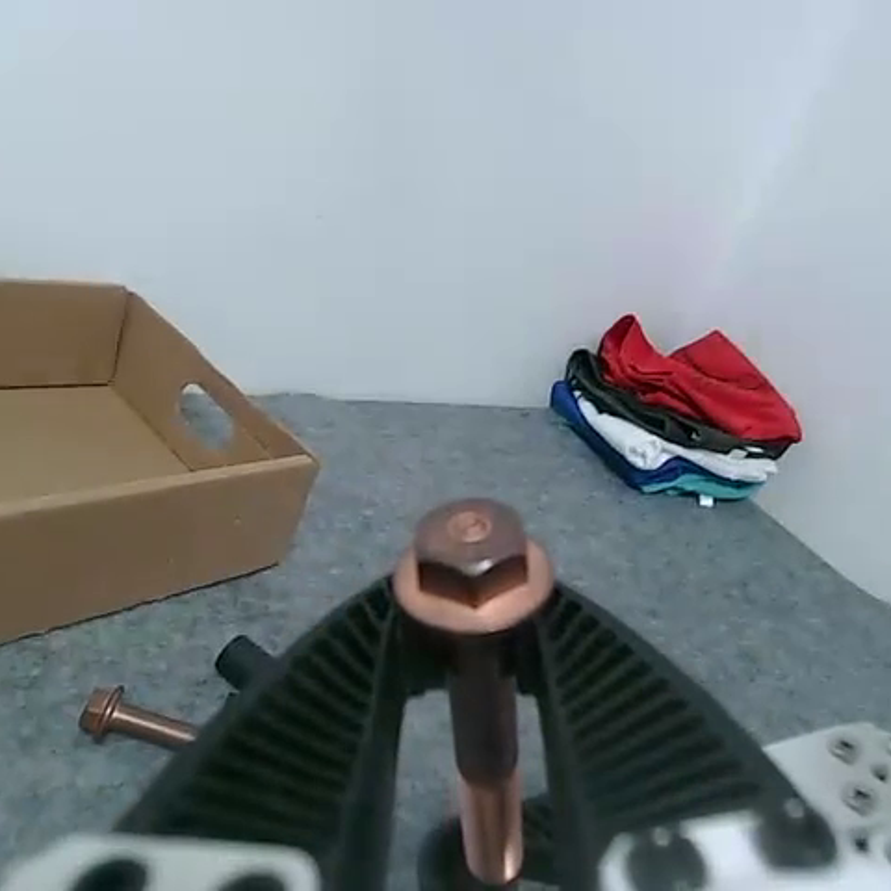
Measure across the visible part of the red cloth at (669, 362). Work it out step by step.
True size ≈ 18.1 cm
Opposite edges: (602, 339), (789, 405)
Apparent size = √((789 − 602)² + (405 − 339)²) = 198 px
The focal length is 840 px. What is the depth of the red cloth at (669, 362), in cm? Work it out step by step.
Distance from the camera = focal length × true size ÷ apparent size = 840 × 18.1 ÷ 198 = 76.8 cm
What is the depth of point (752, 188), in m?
0.791
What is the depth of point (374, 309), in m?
0.610
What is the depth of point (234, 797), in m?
0.085
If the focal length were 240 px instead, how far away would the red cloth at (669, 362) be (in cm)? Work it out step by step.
Distance from the camera = focal length × true size ÷ apparent size = 240 × 18.1 ÷ 198 = 21.9 cm
